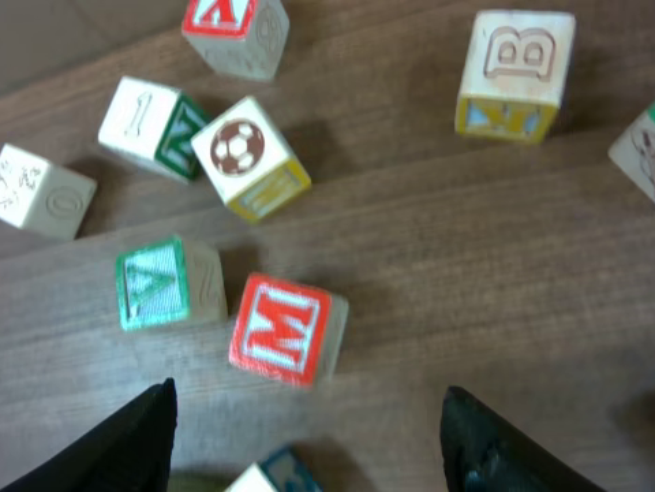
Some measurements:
Of the spot at (519, 73) and the spot at (153, 67), the camera is closer to the spot at (519, 73).
The spot at (85, 457) and the spot at (616, 59) are 200 mm apart.
The spot at (616, 59) is at a depth of 165 mm.
Going straight from the spot at (519, 73) to the spot at (614, 96) covers 47 mm.
Of the spot at (362, 118) and the spot at (85, 457), the camera is farther from the spot at (362, 118).
